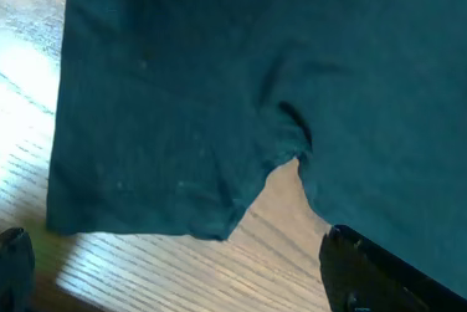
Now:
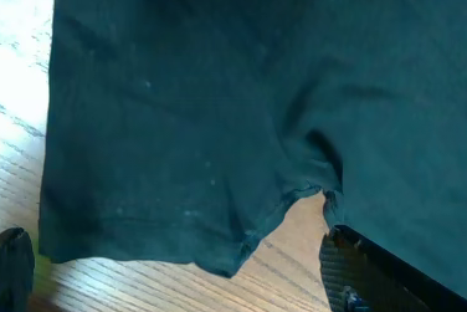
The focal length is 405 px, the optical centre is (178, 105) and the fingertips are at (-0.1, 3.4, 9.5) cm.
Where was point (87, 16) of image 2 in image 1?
[94, 6]
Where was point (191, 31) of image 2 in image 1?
[179, 18]
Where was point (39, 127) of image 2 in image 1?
[49, 105]
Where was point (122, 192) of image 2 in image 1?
[122, 166]
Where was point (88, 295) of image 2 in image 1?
[91, 273]
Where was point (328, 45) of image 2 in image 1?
[290, 27]
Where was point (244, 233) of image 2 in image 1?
[231, 200]
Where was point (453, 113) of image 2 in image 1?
[397, 86]
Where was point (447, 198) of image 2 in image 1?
[403, 164]
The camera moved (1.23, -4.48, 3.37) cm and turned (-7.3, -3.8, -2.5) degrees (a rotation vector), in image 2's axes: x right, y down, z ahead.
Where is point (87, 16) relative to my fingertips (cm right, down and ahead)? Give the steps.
Same point in image 1: (94, 6)
Lens distortion: small
Corrected for the turn = (94, 6) rotated by (7.3, 3.8, 2.5) degrees = (125, -52)
Disparity in y = -52 - 16 = -68 px
Pixels from centre = -52 - 105 = -157 px
Depth = (focal length * move down - pixels from centre * move ahead) / disparity = (405 * (-4.48) - (-157) * 3.37) / (-68) = (-1814.4 - (-529.09)) / (-68) = -1285.31 / (-68) = 18.9 cm
Right of the camera = (x - centre x) * depth / focal length = (87 - 178) * 18.9 / 405 = -4.2 cm
Down from the camera = (y - centre y) * depth / focal length = (16 - 105) * 18.9 / 405 = -4.2 cm
From the fingertips = (right, down, depth) - fingertips = (-4.2, -4.2, 18.9) - (-0.1, 3.4, 9.5) = (-4.1, -7.6, 9.4) cm
Between the fingers? no
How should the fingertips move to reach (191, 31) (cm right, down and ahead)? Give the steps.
Same point in image 1: (179, 18)
Lens distortion: small
Corrected for the turn = (179, 18) rotated by (7.3, 3.8, 2.5) degrees = (212, -37)
Disparity in y = -37 - 31 = -68 px
Pixels from centre = -37 - 105 = -142 px
Depth = (focal length * move down - pixels from centre * move ahead) / disparity = (405 * (-4.48) - (-142) * 3.37) / (-68) = (-1814.4 - (-478.54)) / (-68) = -1335.86 / (-68) = 19.6 cm
Right of the camera = (x - centre x) * depth / focal length = (191 - 178) * 19.6 / 405 = 0.6 cm
Down from the camera = (y - centre y) * depth / focal length = (31 - 105) * 19.6 / 405 = -3.6 cm
From the fingertips = (right, down, depth) - fingertips = (0.6, -3.6, 19.6) - (-0.1, 3.4, 9.5) = (0.7, -7.0, 10.1) cm
Between the fingers? no
